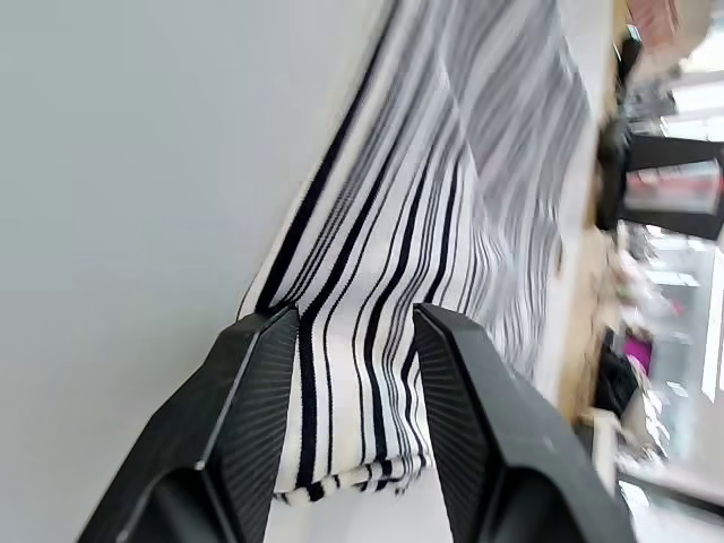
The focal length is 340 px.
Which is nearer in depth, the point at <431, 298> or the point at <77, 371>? Pretty sure it's the point at <77, 371>.
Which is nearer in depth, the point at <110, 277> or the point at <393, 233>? Pretty sure it's the point at <110, 277>.
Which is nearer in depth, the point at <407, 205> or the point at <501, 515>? Pretty sure it's the point at <501, 515>.
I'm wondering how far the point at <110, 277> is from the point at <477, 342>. 8.1 centimetres
